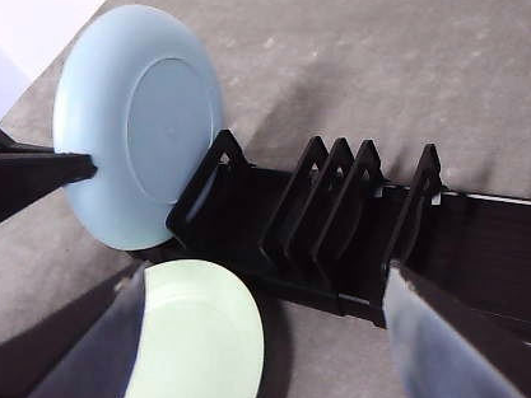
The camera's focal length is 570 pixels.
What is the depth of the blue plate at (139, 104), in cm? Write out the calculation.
True span: about 17.3 cm
Edges: (84, 224), (177, 20)
Span in pixels = sqrt((177 - 84)^2 + (224 - 20)^2) = 224 px
Depth = focal length * true span / span in pixels = 570 * 17.3 / 224 = 44.0 cm
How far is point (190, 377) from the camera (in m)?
0.450
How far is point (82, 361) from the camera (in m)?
0.094
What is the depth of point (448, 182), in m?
0.469
